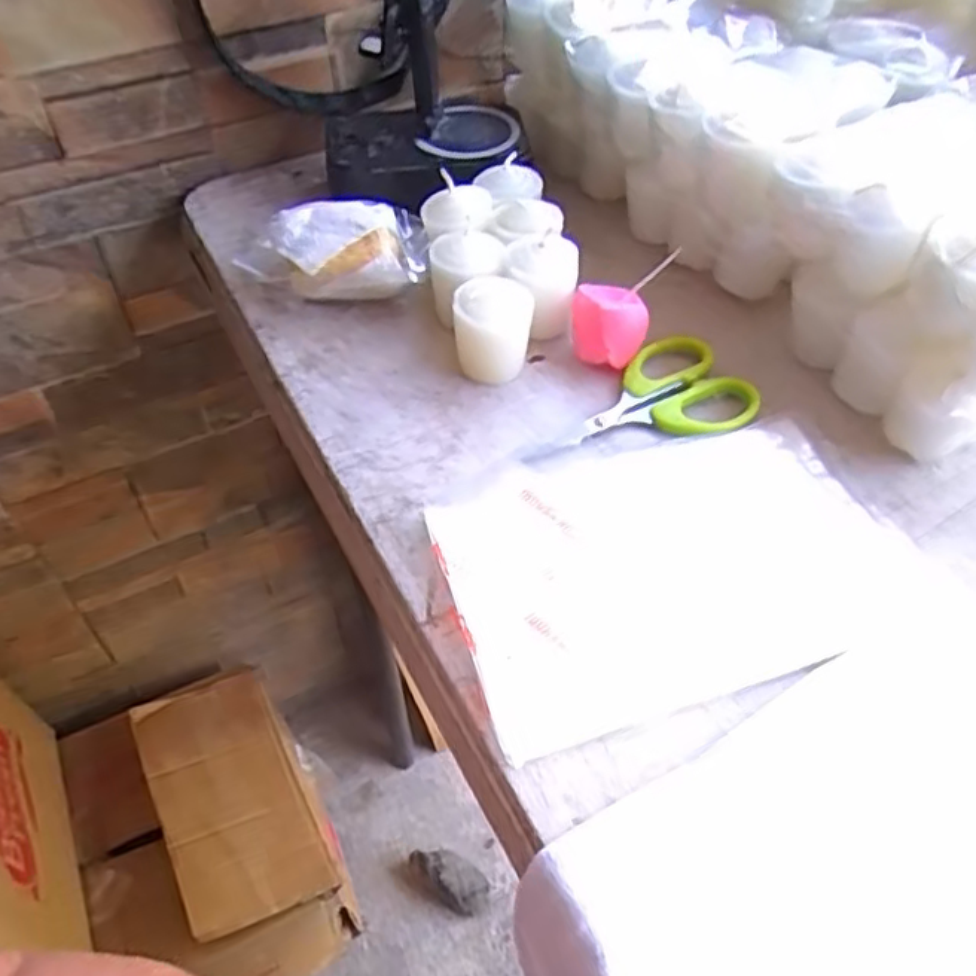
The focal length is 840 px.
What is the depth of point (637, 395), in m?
0.385
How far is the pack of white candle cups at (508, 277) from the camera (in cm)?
43.2
